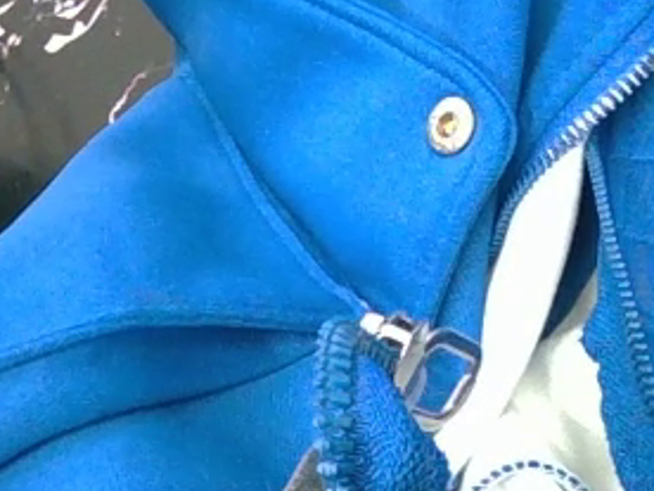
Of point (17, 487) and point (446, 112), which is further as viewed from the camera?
point (446, 112)

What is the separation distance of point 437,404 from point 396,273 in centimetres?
3.3

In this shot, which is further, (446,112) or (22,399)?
(446,112)

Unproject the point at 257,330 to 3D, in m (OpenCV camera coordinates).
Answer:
(-0.015, 0.020, 0.235)

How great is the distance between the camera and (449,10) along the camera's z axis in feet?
0.856

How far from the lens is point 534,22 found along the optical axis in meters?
0.250

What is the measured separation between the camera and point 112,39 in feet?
1.387

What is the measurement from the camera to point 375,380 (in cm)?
11.7

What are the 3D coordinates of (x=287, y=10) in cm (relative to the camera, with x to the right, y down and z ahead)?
(-1.0, -6.2, 28.6)

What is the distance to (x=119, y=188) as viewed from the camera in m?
0.273

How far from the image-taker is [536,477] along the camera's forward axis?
220 millimetres

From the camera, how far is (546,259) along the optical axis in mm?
239

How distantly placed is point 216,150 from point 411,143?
0.085 meters

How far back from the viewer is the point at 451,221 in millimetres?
237

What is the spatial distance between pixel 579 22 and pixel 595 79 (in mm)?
14

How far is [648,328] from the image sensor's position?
0.709 feet

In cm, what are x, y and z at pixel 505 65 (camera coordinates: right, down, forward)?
(4.3, -4.2, 24.5)

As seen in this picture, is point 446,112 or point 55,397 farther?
point 446,112

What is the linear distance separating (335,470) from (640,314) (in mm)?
129

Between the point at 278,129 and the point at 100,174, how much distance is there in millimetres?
50

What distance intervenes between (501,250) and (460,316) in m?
0.019
